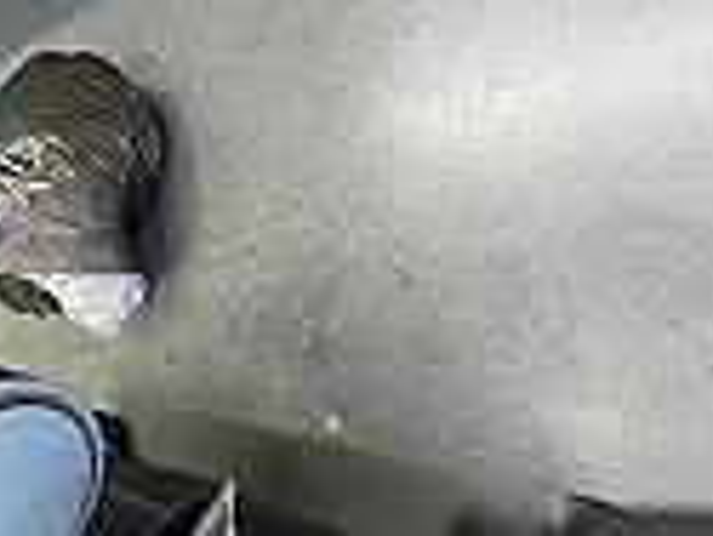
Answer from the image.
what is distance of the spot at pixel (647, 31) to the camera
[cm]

Roughly 40.2 cm.

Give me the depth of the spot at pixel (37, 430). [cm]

Looks like 30.6 cm.

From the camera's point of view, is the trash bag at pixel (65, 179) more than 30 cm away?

yes

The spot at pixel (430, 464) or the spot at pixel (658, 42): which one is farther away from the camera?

It would be the spot at pixel (430, 464).

